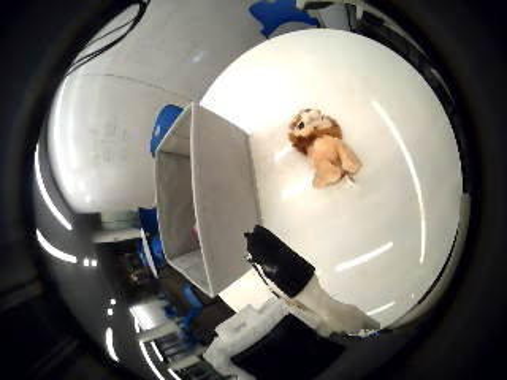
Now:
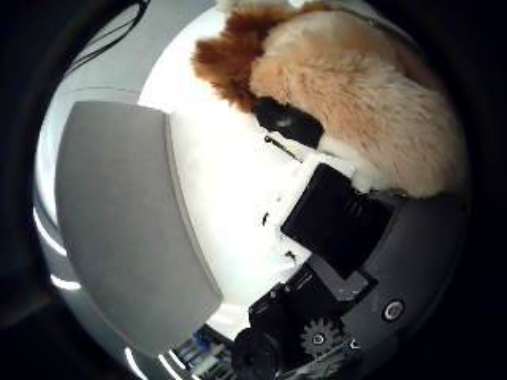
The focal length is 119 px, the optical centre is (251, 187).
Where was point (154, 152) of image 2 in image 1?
[245, 155]
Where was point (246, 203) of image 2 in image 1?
[295, 185]
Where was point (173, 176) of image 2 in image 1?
[252, 170]
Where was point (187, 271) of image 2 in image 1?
[254, 223]
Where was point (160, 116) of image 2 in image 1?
[244, 134]
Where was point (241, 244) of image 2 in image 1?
[289, 205]
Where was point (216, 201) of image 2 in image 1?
[279, 185]
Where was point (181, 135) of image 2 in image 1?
[259, 149]
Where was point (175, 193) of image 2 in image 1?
[252, 179]
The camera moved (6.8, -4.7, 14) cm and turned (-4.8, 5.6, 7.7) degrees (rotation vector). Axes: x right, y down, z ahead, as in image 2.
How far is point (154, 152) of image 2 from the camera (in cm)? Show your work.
Match in image 1: (245, 155)
Lens distortion: too large to triangulate
Estimated depth ≈ 11.8 cm
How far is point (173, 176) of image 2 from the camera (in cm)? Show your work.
Match in image 1: (252, 170)
Lens distortion: too large to triangulate
Estimated depth ≈ 13.7 cm
